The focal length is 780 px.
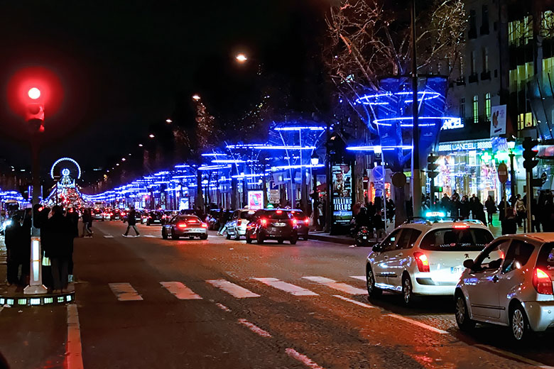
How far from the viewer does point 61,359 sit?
32.0 feet

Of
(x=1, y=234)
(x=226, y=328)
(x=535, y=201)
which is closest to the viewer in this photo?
(x=226, y=328)

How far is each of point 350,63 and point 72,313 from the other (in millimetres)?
22824

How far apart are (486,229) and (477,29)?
39.0 meters

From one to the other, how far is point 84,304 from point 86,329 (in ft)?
10.9

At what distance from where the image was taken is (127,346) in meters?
10.7

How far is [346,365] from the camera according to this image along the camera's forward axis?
9.16m

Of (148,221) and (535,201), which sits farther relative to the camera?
(148,221)

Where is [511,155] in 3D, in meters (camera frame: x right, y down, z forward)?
(8.52, -1.05, 28.39)

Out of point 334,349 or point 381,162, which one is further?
point 381,162

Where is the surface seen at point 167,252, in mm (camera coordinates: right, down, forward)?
(-4487, 2792, 32094)

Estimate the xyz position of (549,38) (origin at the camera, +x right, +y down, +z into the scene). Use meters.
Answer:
(13.22, -7.08, 37.84)

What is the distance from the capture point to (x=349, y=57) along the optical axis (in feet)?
113

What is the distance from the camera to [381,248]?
16.0 metres

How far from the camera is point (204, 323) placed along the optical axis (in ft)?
41.8

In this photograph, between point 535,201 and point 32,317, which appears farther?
point 535,201

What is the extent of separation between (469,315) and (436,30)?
24513mm

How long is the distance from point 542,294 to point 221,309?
21.2ft

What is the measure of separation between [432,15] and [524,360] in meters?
26.6

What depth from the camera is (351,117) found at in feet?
141

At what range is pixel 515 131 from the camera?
4534 cm

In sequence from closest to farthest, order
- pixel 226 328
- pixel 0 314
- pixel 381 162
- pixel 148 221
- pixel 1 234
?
pixel 226 328 < pixel 0 314 < pixel 381 162 < pixel 1 234 < pixel 148 221

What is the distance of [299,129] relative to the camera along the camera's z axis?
164 feet
